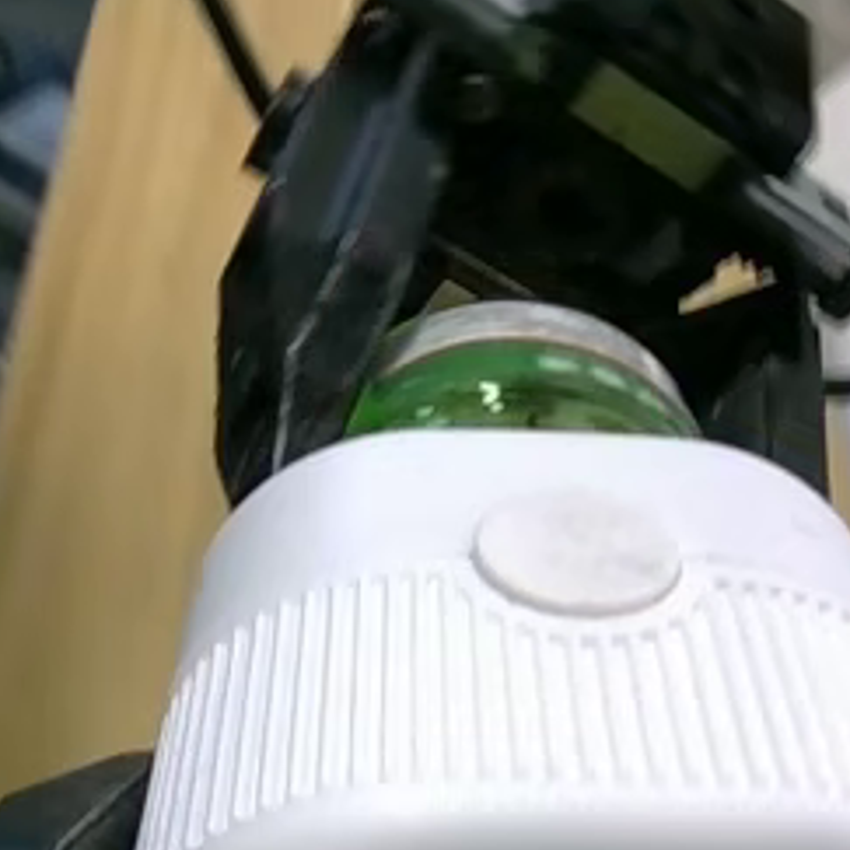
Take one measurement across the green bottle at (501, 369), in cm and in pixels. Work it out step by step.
Actual span ≈ 2.8 cm
Edges: (376, 369), (662, 369)
Apparent span = 662 - 376 = 286 px
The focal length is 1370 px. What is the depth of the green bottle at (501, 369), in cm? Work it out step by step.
Distance from the camera = focal length * actual span / apparent span = 1370 * 2.8 / 286 = 13.4 cm
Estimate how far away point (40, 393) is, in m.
0.41
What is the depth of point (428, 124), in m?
0.16
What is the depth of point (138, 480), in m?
0.40
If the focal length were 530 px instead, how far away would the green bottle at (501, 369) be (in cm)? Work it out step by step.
Distance from the camera = focal length * actual span / apparent span = 530 * 2.8 / 286 = 5.2 cm
